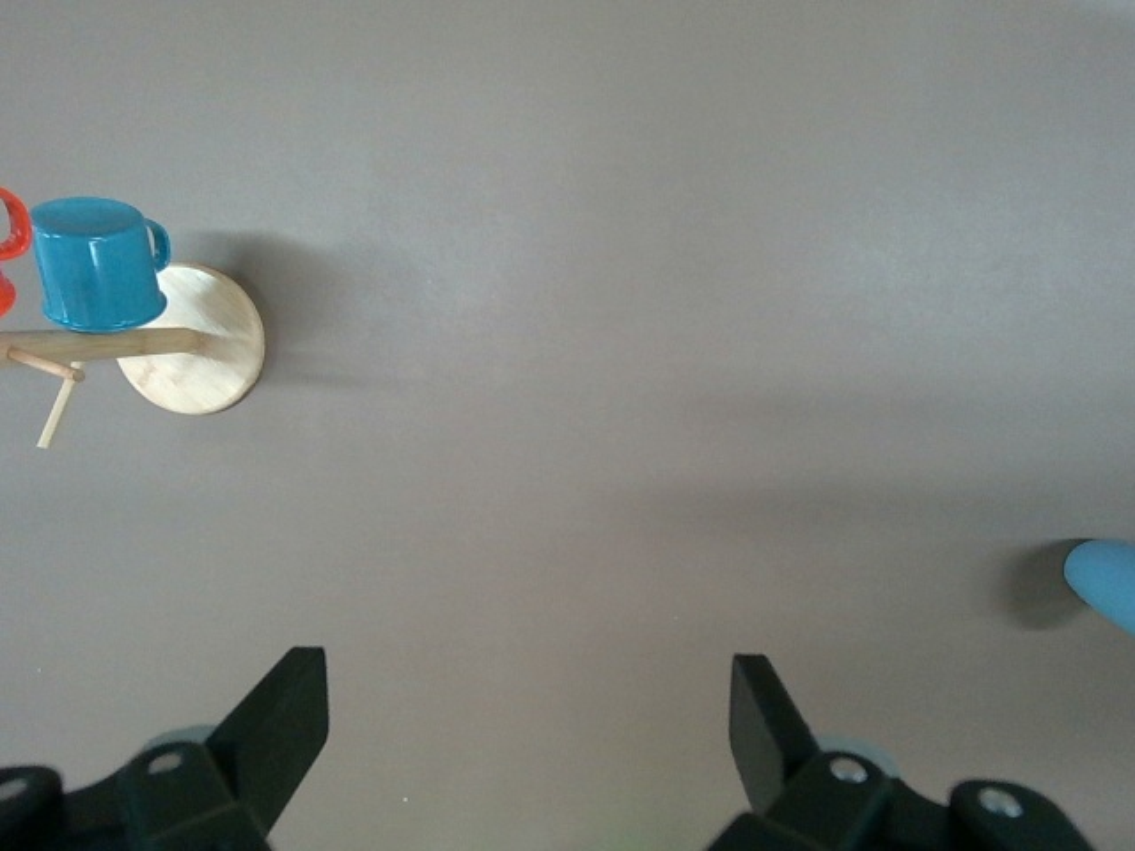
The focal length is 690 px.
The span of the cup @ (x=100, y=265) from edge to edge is nine centimetres.
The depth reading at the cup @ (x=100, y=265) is forty-five centimetres.
